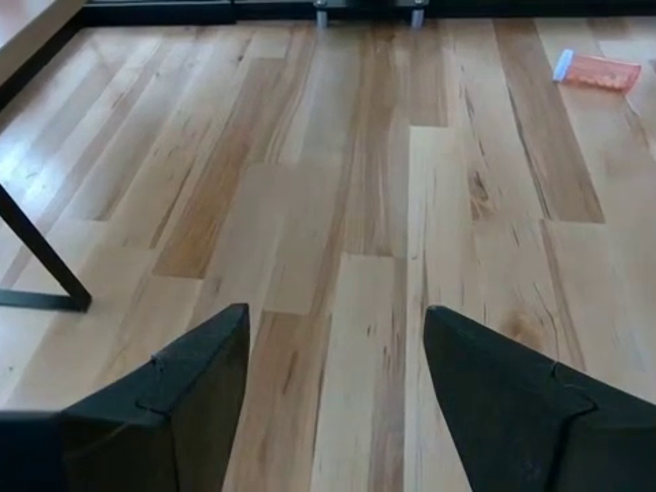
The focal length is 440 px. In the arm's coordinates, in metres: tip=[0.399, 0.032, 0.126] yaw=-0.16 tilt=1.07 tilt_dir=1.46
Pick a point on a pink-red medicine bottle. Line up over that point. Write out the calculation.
Pink-red medicine bottle: at (582, 70)
Going straight down, the gripper lands at: (352, 476)
Error right in the image ≈ 0.230 m
Error up in the image ≈ 0.325 m
Image right, in the arm's axes = (cos(yaw), sin(yaw)) = (cos(-0.16), sin(-0.16)) = (0.987, -0.159)
Image up, in the arm's axes = (-sin(yaw), cos(yaw)) = (0.159, 0.987)
Move = error right × image right + error up × image up = 0.230 × (0.987, -0.159) + 0.325 × (0.159, 0.987) = (0.279, 0.284) m
Target = tip + move = (0.399, 0.032) + (0.279, 0.284) = (0.678, 0.316) m
Length of the move = √(0.279² + 0.284²) = 0.398 m
Lined up before the move (within 0.02 m)? 0.398 ≥ 0.02, so no
